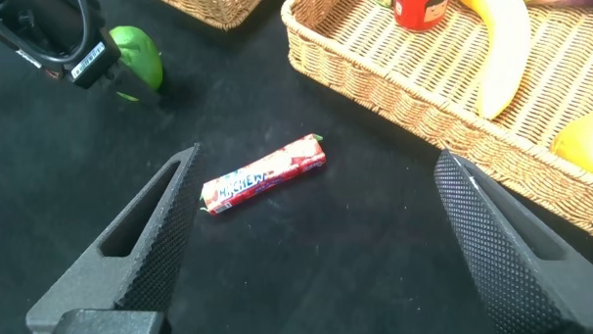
Operator: Camera-wise, pixel (386,161) or pixel (45,108), which is closer?
Robot: Pixel (386,161)
Operator: Depth to pixel (560,51), please.
Robot: 34.7 cm
Operator: How far away does pixel (36,68) sit from the point where this was shot?
Robot: 41.8 cm
